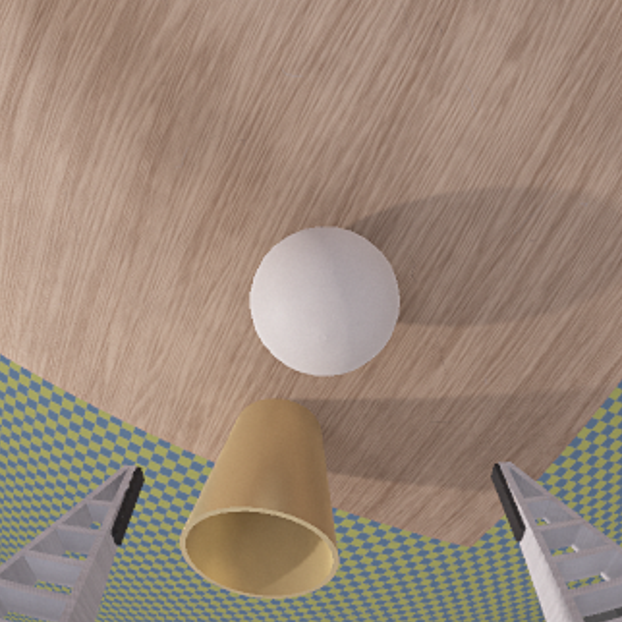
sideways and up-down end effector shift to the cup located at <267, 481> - 0.025 m to the left and 0.080 m down
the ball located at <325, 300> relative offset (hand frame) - 0.004 m to the right, 0.012 m up and 0.093 m forward
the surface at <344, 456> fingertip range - 0.214 m
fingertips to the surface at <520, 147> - 0.202 m
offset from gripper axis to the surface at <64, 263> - 0.153 m to the left and 0.000 m up
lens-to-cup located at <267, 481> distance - 0.233 m
